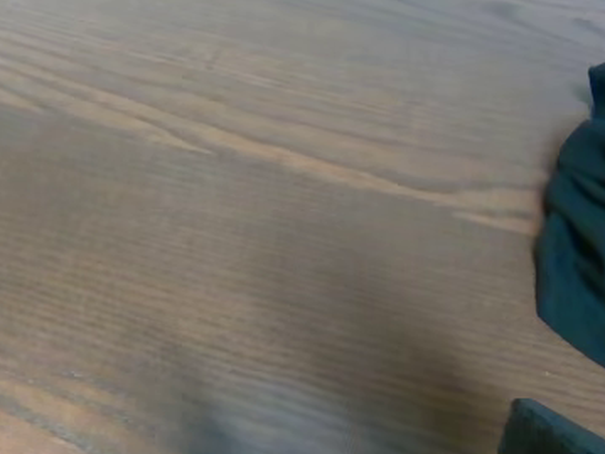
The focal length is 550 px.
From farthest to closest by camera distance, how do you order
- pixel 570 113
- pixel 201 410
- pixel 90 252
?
1. pixel 570 113
2. pixel 90 252
3. pixel 201 410

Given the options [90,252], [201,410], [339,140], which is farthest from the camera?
[339,140]

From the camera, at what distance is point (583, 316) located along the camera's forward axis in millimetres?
277

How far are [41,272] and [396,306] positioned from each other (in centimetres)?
17.0

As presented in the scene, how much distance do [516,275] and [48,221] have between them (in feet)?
0.794

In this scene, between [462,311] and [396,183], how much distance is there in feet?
0.288

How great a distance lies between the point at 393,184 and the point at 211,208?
0.356ft

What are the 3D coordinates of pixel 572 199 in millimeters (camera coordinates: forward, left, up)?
(309, -140, 14)

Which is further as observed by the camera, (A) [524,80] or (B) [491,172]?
(A) [524,80]

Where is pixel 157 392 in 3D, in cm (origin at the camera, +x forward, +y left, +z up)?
(21.8, 6.0, -6.8)

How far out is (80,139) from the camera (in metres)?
0.304

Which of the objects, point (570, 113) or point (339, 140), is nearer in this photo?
point (339, 140)

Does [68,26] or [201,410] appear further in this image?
[68,26]

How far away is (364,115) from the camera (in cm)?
36.6

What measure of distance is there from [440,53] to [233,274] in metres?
0.268

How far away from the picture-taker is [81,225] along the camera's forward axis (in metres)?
0.265

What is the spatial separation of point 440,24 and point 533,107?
110mm

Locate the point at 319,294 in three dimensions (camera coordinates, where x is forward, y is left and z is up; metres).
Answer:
(0.266, -0.007, -0.033)

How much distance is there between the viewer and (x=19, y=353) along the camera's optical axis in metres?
0.216

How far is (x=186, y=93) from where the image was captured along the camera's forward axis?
0.350 meters

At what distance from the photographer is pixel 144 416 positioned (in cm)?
21.0

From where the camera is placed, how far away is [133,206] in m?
0.280

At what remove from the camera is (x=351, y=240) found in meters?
0.293
